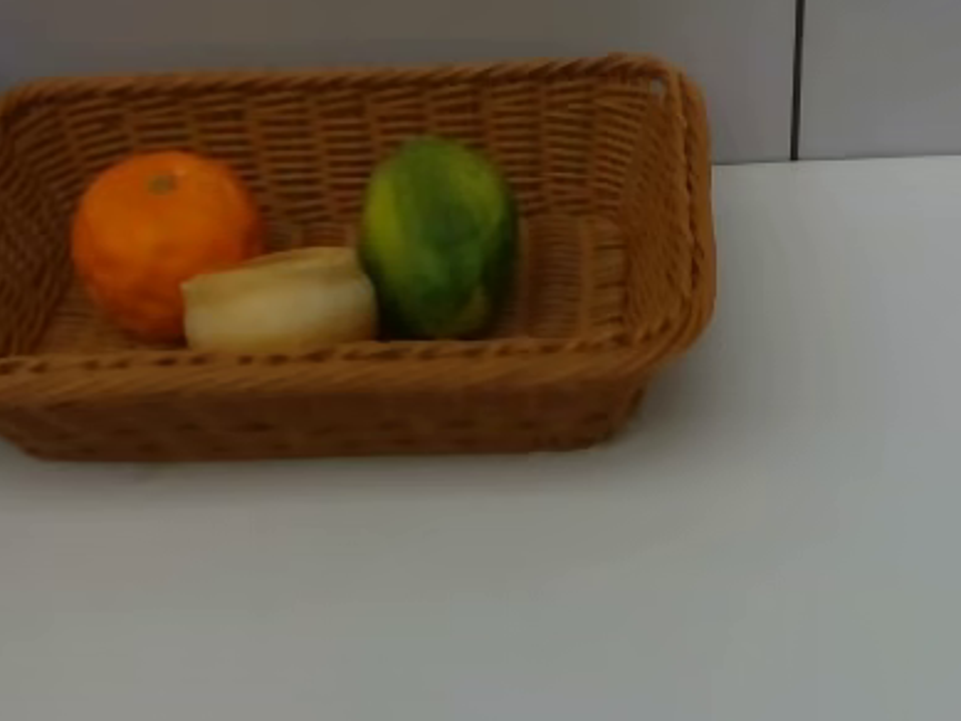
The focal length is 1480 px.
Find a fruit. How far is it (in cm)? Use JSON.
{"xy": [166, 218], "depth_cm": 56.3}
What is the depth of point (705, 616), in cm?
49.9
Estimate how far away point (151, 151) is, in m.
0.645
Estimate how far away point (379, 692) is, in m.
0.484
